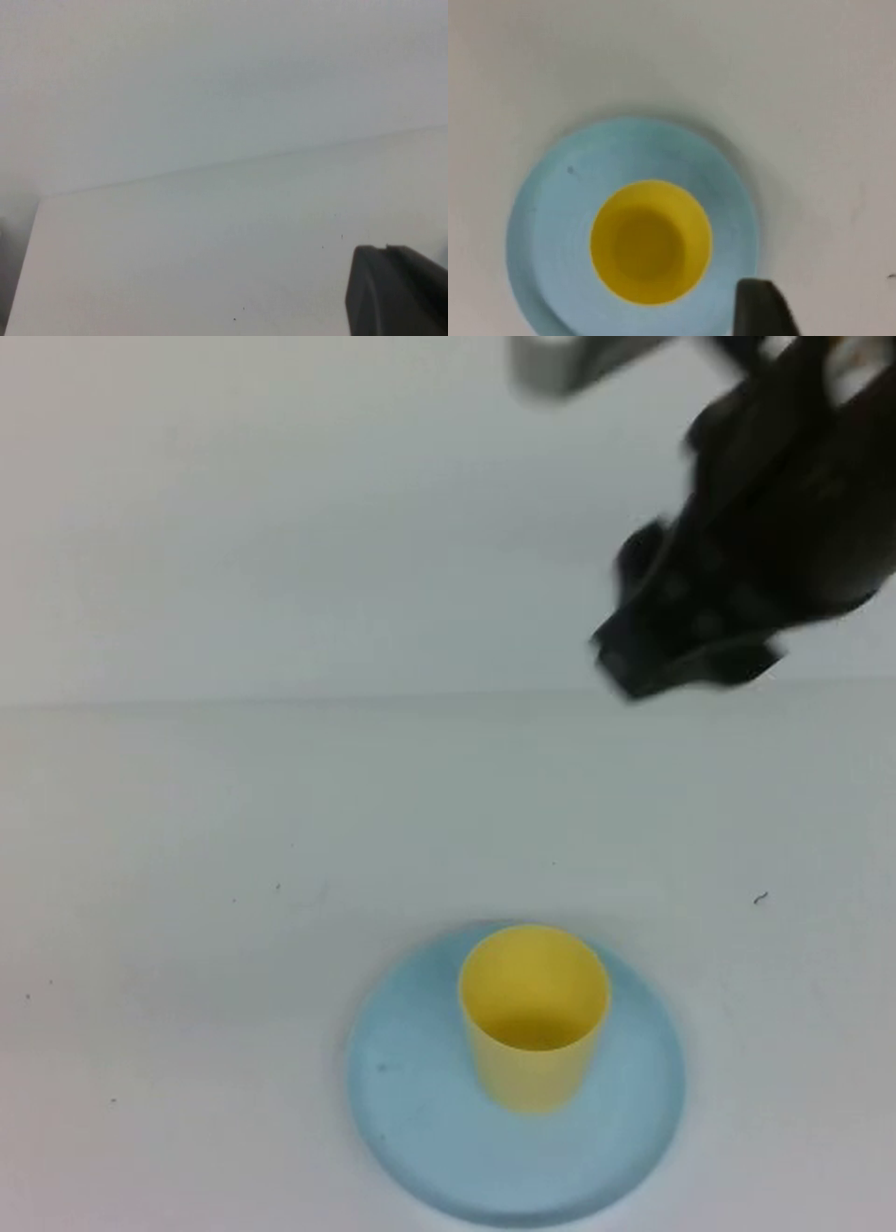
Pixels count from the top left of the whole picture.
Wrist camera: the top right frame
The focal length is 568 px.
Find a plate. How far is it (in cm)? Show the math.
Location: (547, 250)
Edges: (520, 191), (734, 295)
Span in the image = sqrt((734 - 520)^2 + (295 - 191)^2) = 238 px
Actual span: about 17.8 cm
Depth = focal length * actual span / span in the image = 568 * 17.8 / 238 = 42.5 cm
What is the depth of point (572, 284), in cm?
42.9
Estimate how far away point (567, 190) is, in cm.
43.5
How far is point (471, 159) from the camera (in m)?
0.441
